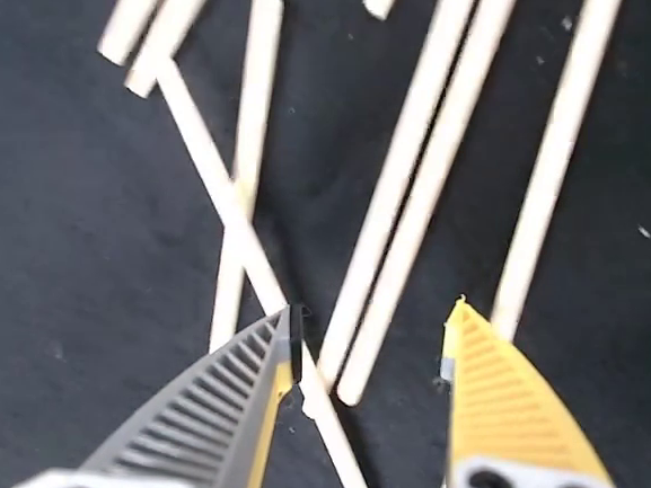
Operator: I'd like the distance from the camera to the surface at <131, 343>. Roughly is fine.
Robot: about 6 inches
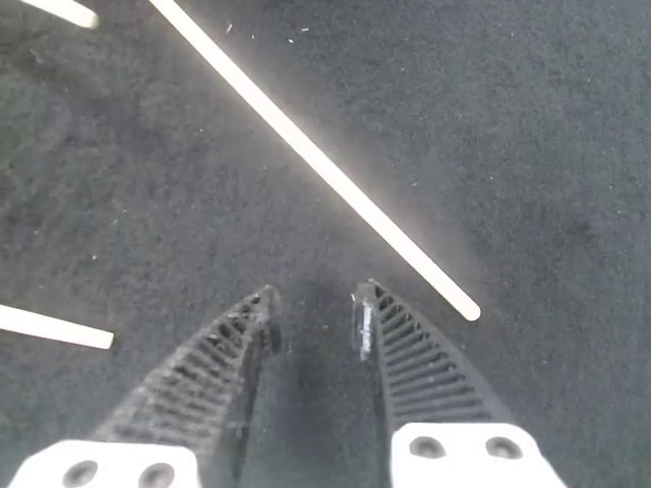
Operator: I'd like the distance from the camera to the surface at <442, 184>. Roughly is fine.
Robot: about 6 inches
